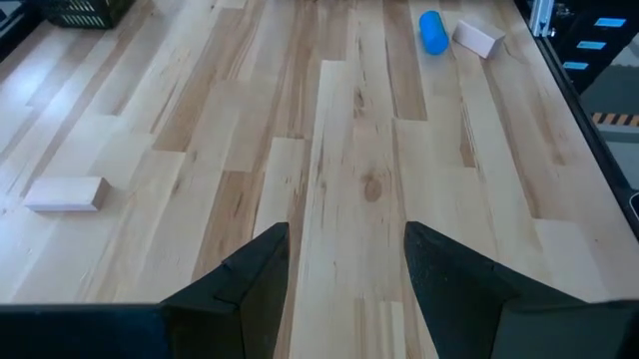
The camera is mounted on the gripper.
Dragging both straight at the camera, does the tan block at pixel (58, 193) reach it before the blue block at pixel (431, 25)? Yes
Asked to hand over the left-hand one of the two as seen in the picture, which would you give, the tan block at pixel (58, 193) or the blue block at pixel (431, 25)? The tan block
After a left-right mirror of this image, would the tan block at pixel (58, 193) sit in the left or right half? Right
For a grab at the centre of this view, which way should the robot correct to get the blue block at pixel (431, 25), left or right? Right
